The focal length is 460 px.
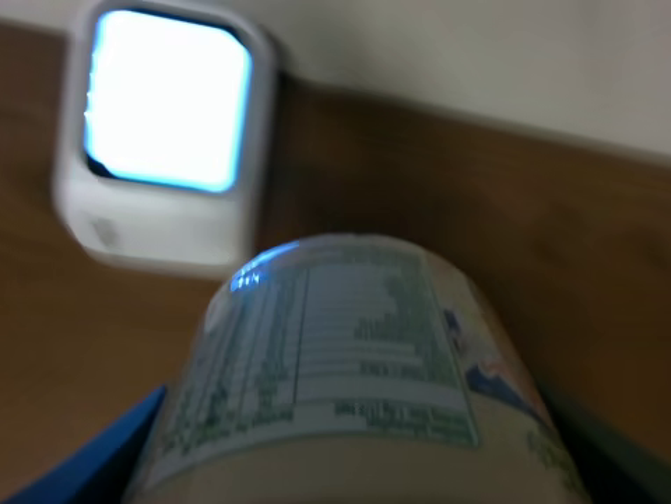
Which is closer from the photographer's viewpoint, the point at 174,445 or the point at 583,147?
the point at 174,445

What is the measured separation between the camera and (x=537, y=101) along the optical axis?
319 mm

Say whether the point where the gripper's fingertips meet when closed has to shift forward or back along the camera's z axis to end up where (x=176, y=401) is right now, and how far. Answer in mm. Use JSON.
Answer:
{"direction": "back", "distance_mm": 24}

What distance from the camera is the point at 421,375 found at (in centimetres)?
6.1

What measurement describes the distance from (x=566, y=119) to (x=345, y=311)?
329 mm

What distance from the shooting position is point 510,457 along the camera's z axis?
5.6cm

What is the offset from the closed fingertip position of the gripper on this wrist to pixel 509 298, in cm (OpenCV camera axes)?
(11.8, -0.2, 21.4)

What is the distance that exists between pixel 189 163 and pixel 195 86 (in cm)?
3.6

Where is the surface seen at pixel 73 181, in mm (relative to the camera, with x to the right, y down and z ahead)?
(-118, -32, 204)

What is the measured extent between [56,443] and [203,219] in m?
0.141

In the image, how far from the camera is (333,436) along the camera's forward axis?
53 mm

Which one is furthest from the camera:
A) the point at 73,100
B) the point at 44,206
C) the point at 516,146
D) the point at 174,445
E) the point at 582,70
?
the point at 516,146

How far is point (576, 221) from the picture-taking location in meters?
0.339

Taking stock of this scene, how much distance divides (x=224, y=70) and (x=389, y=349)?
18.9 cm

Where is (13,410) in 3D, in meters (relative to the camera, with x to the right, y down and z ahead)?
(-0.165, 0.082, 0.233)

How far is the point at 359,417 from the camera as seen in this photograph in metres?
0.055

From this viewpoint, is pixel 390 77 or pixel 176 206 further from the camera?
pixel 390 77

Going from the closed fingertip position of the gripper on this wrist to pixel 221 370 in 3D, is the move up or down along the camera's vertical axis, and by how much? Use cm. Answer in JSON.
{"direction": "up", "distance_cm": 1.7}

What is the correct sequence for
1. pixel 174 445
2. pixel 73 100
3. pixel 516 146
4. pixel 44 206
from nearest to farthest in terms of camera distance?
pixel 174 445 → pixel 73 100 → pixel 44 206 → pixel 516 146

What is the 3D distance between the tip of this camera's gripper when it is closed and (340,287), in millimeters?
35

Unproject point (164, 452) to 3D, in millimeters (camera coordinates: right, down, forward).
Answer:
(-24, 28, 63)

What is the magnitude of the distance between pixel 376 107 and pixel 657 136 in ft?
0.711

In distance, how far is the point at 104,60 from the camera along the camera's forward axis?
20.5cm

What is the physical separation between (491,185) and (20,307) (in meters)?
0.309

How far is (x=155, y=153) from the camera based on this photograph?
21.0cm

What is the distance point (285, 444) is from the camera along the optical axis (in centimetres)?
5.3

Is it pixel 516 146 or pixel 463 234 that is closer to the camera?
pixel 463 234
